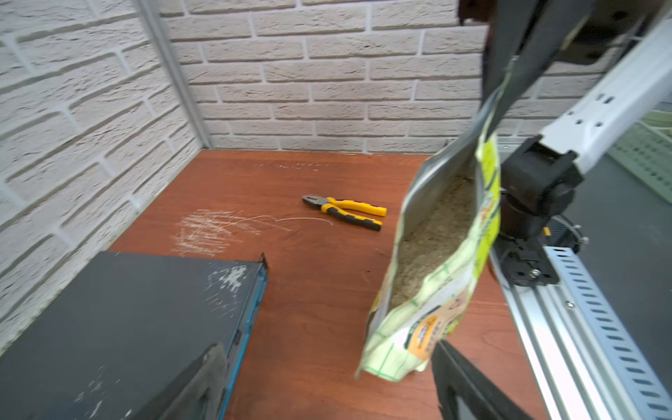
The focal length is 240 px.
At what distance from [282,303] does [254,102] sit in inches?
19.97

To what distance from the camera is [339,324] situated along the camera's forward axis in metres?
0.333

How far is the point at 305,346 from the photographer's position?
1.040 ft

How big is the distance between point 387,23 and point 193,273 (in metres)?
0.573

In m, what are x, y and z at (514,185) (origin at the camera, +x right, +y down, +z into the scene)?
(0.262, -0.041, 0.335)

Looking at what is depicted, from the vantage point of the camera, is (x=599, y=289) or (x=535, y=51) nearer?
(x=535, y=51)

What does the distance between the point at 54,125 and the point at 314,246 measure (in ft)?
1.577

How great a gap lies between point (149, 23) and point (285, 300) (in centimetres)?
64.4

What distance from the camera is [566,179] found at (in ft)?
0.992

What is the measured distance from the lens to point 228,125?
68.3cm

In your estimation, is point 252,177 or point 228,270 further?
point 252,177

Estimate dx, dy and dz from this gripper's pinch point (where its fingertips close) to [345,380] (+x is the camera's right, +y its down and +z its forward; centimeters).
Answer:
(1.8, 13.8, 19.4)

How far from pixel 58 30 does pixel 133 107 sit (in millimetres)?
142

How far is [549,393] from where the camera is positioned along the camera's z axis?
0.887ft

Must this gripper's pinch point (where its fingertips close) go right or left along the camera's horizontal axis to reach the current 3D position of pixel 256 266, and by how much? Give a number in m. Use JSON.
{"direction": "left", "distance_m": 0.112}

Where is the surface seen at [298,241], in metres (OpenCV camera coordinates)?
(-0.060, 0.044, 0.440)

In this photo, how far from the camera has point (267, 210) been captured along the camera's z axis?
50.5 centimetres

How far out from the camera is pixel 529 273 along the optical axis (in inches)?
14.12

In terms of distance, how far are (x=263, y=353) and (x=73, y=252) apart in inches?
16.11

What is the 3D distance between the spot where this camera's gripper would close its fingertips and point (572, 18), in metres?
0.202

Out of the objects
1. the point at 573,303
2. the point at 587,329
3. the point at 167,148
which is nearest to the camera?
the point at 587,329

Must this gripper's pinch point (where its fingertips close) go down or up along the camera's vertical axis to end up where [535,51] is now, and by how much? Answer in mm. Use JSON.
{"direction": "up", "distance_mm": 140}

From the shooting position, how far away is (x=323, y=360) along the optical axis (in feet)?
1.000

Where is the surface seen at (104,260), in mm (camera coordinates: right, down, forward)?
(-366, 66, 380)

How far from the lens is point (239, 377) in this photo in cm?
29.7

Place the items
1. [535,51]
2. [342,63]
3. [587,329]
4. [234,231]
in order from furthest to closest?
[342,63] > [234,231] > [587,329] > [535,51]

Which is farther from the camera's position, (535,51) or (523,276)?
(523,276)
